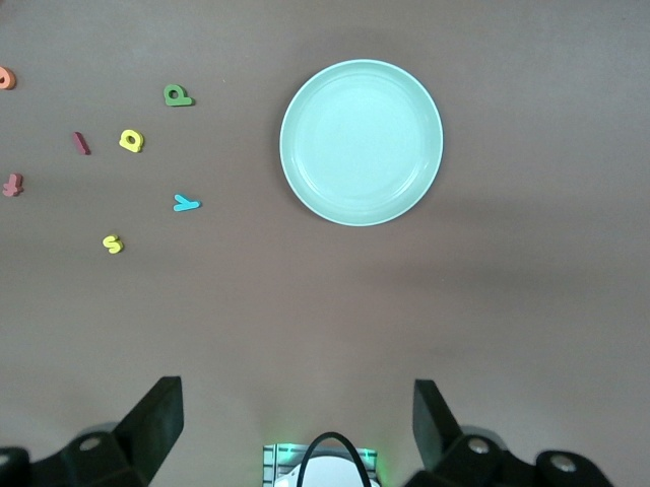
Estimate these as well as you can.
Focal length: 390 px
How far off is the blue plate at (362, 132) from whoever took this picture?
49.1 cm

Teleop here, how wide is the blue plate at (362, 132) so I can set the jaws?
19.7 cm

